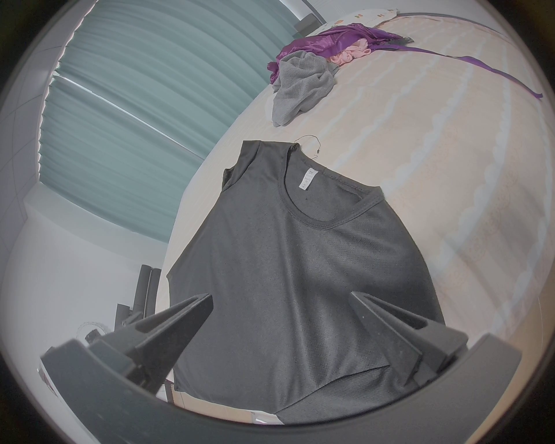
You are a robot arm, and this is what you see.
Measured from the camera, the closer of the point at (281,152) and the point at (375,225) is the point at (375,225).
As far as I can tell, the point at (337,344) is 9.8 cm from the camera.
The point at (149,158) lies at roughly 124.4 cm from the camera.
Measured from the camera, the closer of the point at (329,311) and the point at (302,218) is the point at (329,311).
The point at (149,158) and the point at (375,225) are 198.9 cm apart.
The point at (151,153) and the point at (337,344) sit about 197.7 cm from each other.
The distance of the point at (302,218) from the point at (281,152) is about 15.3 cm.
